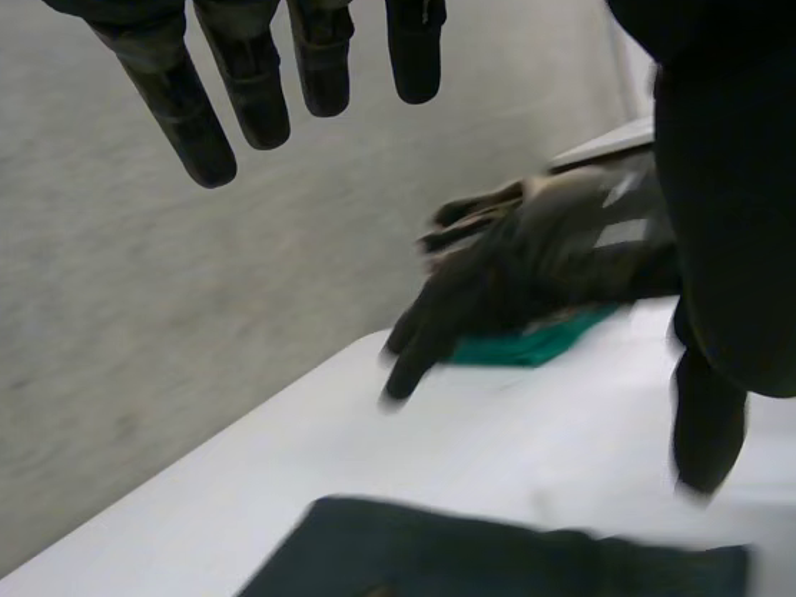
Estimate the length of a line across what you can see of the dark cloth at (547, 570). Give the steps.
Real span ≈ 32.3 cm
Opposite edges: (261, 570), (748, 570)
Span in the image = 748 - 261 = 487 px
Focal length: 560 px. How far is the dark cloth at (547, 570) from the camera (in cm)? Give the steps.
Distance = focal length * real span / span in the image = 560 * 32.3 / 487 = 37.1 cm
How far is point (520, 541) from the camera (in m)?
0.367
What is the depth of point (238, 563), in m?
0.443
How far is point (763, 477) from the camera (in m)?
0.362
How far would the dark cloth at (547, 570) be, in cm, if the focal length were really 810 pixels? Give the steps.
Distance = focal length * real span / span in the image = 810 * 32.3 / 487 = 53.7 cm
